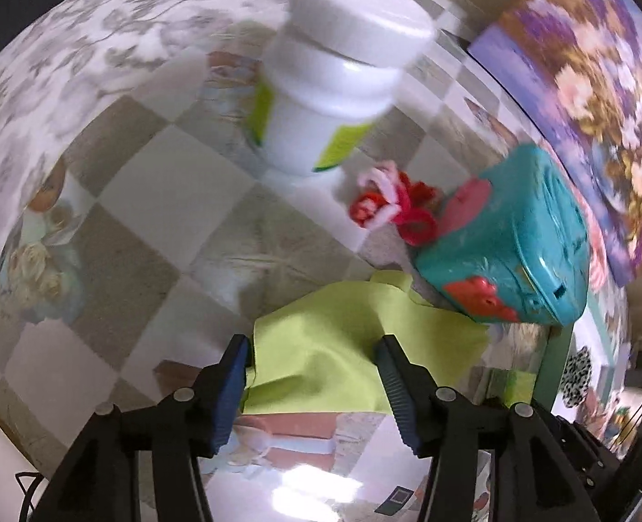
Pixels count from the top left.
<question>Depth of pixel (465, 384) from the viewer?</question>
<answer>approx. 16.3 centimetres</answer>
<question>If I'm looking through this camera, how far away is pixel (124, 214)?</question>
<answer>approx. 12.0 centimetres</answer>
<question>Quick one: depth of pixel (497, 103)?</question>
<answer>approx. 25.6 centimetres</answer>
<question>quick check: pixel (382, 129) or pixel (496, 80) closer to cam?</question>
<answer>pixel (382, 129)</answer>
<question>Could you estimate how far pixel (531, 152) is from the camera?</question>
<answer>approx. 11.7 centimetres</answer>
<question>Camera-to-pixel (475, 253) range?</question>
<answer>approx. 12.2 centimetres</answer>
